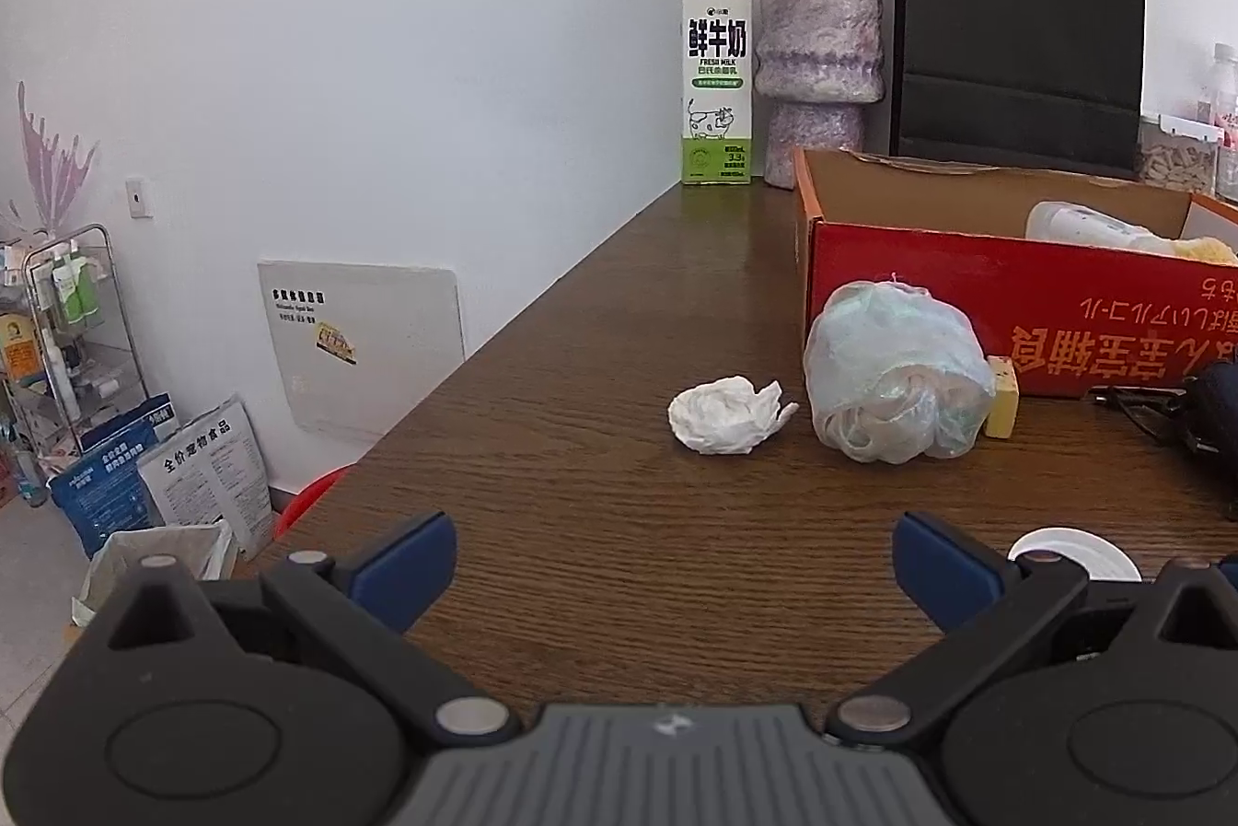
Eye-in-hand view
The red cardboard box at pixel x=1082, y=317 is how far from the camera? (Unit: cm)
Somewhere near 25 centimetres.
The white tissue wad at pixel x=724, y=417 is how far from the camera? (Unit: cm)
Somewhere near 24 centimetres.
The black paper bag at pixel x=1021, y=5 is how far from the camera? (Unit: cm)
Somewhere near 55 centimetres.
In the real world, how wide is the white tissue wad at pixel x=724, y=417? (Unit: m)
roughly 0.03 metres
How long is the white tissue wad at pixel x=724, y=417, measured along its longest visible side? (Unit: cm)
close to 4 centimetres
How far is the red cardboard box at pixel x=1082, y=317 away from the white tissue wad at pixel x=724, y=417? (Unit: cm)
I'd say 16 centimetres.
